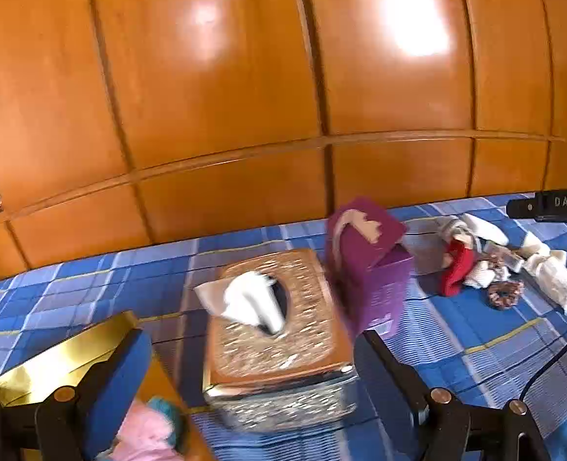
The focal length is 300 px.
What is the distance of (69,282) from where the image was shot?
0.500 m

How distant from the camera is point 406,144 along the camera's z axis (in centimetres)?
59.8

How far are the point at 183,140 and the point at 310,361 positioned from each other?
0.462 meters

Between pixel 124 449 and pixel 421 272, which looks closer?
pixel 124 449

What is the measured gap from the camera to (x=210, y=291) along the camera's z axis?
257 millimetres

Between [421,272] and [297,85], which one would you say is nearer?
[421,272]

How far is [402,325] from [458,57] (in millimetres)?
590

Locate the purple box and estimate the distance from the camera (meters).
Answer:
(372, 260), 0.273 meters

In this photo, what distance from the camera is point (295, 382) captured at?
0.650ft

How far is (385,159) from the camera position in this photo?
1.994 feet

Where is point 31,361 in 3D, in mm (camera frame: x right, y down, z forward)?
(-337, 174, 269)

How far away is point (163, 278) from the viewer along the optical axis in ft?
1.585

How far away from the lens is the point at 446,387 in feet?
0.851

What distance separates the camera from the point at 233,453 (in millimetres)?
225

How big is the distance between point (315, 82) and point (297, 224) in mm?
282

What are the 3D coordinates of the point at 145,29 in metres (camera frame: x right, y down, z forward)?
(-0.233, -0.367, 0.409)

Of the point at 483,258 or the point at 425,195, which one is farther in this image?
the point at 425,195

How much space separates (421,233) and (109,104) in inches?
25.17

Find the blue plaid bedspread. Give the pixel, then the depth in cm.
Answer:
[499,348], 28.8 cm
